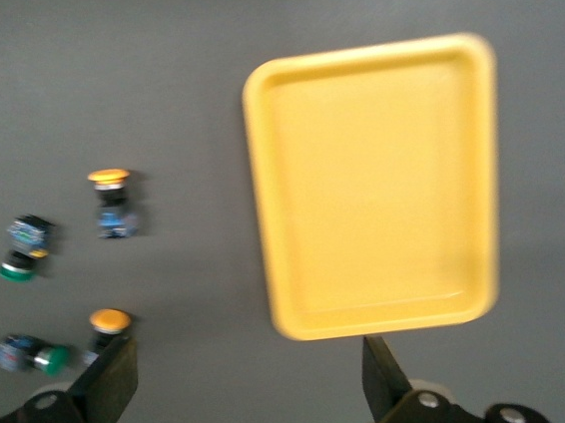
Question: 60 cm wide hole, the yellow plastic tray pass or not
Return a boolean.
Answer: True

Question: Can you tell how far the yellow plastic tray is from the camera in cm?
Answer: 45.1 cm.

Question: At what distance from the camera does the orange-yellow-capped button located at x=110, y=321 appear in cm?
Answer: 48.9 cm.

